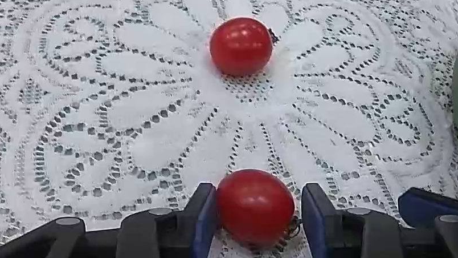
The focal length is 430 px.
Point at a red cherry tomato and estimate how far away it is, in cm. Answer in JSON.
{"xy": [253, 202], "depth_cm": 14.5}
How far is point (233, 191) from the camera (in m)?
0.149
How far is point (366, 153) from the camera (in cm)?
21.6
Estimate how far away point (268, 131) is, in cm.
20.5
